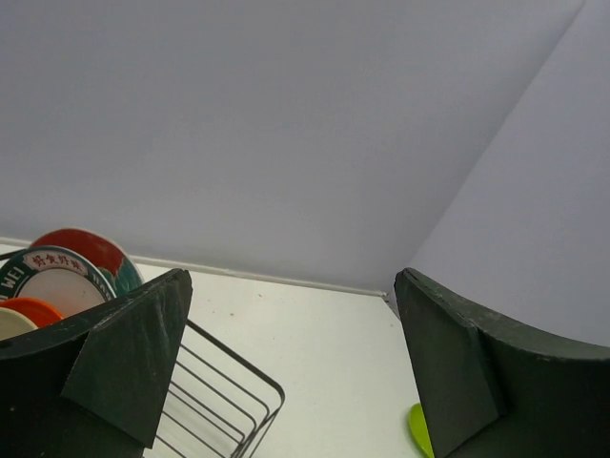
Which is nearer in depth, pixel 432,31 or pixel 128,267? Tell me briefly. Answer: Going with pixel 128,267.
Please compute the straight-line distance between pixel 432,31 and pixel 274,105. Tell me briefly. Answer: ~36.7 cm
How far away does pixel 488,360 sit from the point where this was shot? Answer in a sentence. Answer: I'd estimate 7.8 cm.
Depth-wise, pixel 172,329 or pixel 274,105: which comes first? Tell me briefly. Answer: Closer: pixel 172,329
How far is pixel 128,267 to pixel 432,243? Tell me briefly. Answer: Around 90.8 cm, point to point.
